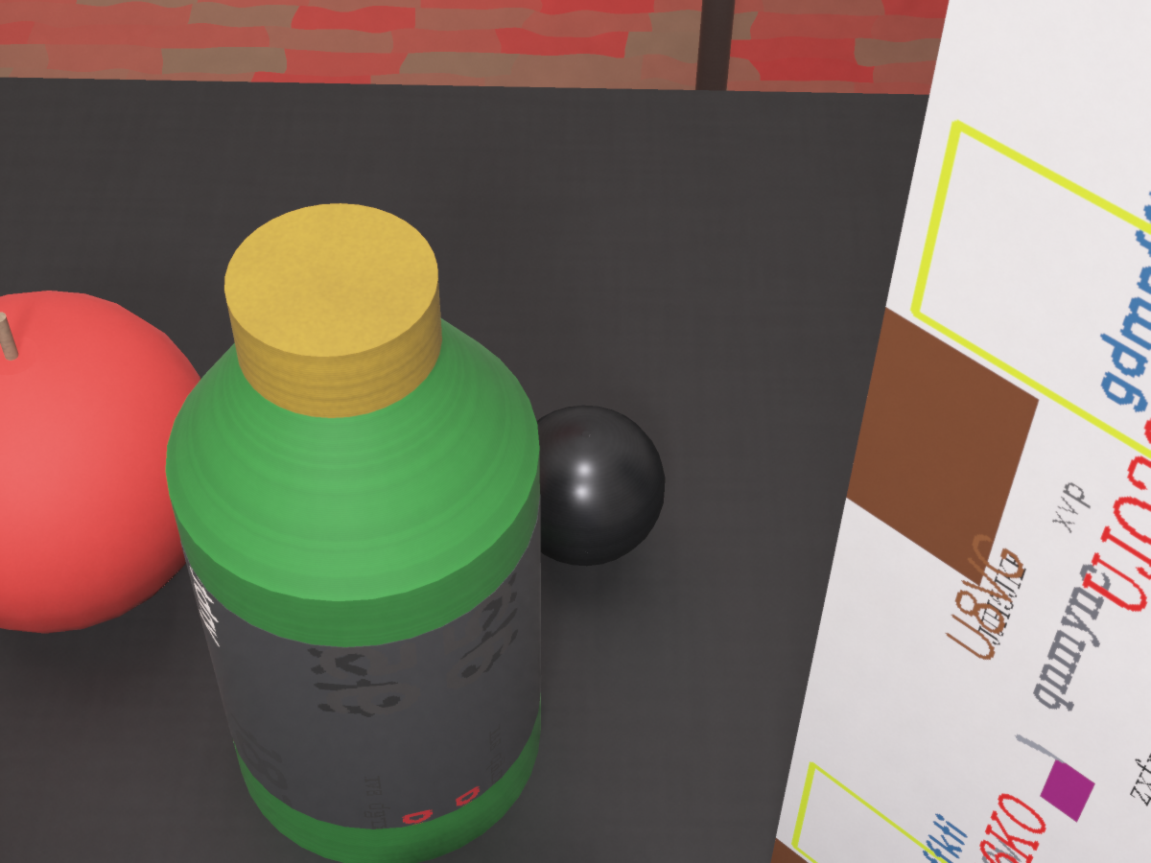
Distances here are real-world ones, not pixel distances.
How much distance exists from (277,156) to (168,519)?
0.474ft

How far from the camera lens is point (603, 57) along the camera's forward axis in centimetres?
172.7

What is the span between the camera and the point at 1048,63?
0.177 metres

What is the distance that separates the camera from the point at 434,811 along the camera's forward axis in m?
0.325

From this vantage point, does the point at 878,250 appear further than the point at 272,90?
No

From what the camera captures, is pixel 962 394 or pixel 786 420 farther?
pixel 786 420

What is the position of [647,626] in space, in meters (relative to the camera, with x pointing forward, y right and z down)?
(0.372, 0.015, 0.039)

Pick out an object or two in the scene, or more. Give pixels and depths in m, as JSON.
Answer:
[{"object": "bottle", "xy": [364, 543], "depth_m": 0.268}]

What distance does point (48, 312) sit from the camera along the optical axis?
1.126 ft

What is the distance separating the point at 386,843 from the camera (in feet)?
1.085

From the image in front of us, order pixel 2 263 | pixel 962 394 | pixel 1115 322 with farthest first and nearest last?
pixel 2 263 → pixel 962 394 → pixel 1115 322

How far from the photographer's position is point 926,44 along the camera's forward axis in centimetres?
174.5

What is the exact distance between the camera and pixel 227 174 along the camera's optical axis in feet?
1.491

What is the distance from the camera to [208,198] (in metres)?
0.449

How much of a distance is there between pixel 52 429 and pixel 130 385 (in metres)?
0.017

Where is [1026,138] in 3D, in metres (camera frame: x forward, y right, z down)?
(0.185, 0.045, -0.029)

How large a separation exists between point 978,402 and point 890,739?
0.250ft
